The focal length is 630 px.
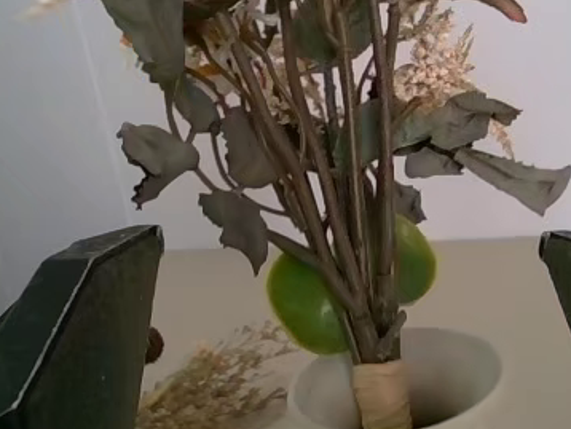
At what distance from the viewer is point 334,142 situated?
148 mm

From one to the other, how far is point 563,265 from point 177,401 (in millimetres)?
363

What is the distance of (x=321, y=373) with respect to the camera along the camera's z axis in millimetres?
161

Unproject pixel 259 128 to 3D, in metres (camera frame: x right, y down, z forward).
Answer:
(-0.006, -0.020, 0.143)

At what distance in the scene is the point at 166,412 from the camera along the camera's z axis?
41.4cm

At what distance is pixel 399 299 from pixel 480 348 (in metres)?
0.022

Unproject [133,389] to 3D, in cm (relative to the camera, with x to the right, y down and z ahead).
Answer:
(-2.1, 2.4, 8.9)

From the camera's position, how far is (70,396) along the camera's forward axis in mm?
67

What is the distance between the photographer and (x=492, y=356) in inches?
5.53

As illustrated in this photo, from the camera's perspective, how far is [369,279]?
5.95 inches

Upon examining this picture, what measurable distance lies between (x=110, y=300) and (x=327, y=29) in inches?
3.36

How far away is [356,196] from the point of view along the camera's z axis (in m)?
0.145

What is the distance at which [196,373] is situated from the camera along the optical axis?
1.529 feet

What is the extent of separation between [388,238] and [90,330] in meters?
0.089

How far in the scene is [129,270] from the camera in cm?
8.7

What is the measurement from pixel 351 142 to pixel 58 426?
9.6cm

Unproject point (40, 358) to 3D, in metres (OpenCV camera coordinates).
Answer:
(-0.024, 0.014, 0.063)
